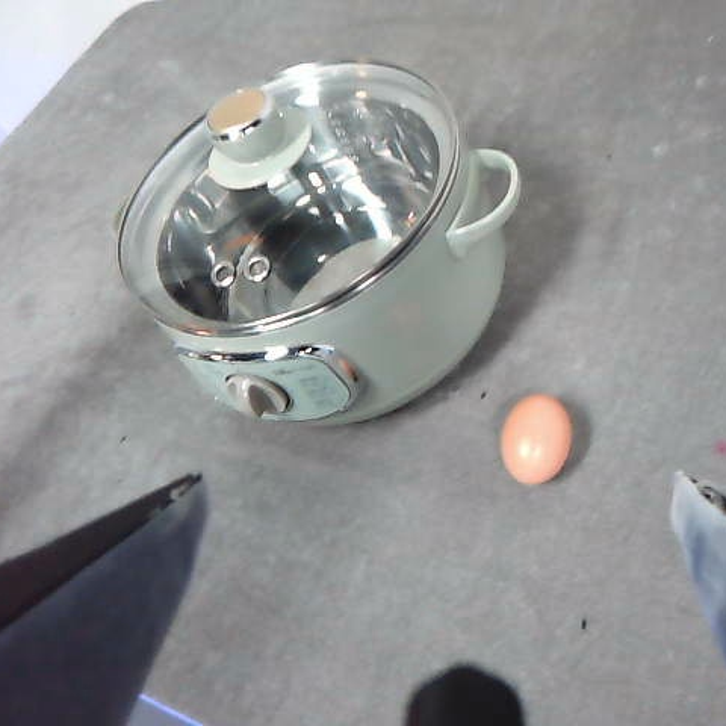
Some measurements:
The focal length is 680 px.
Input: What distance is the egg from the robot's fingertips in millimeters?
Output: Approximately 276 mm.
